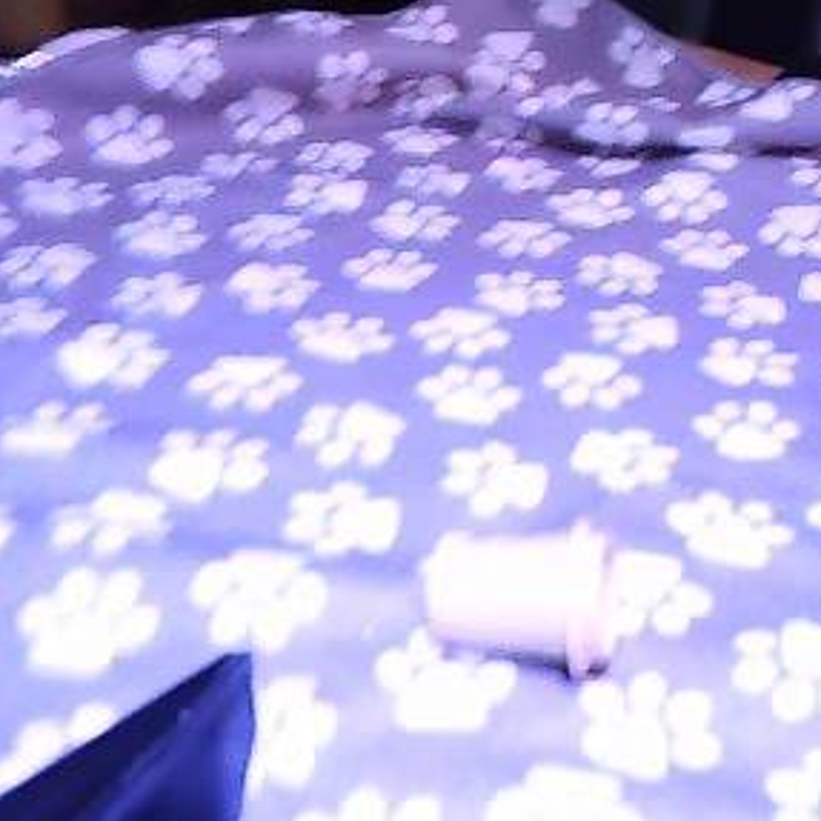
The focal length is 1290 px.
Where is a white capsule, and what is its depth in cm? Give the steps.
Location: (519, 599)
Opposite edges: (427, 603), (610, 603)
Size in the image = 610 − 427 = 183 px
Physical size ≈ 4.6 cm
Distance from the camera = focal length × physical size ÷ size in the image = 1290 × 4.6 ÷ 183 = 32.4 cm
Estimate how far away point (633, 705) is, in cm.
30.8
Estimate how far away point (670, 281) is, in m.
0.492
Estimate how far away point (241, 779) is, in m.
0.125
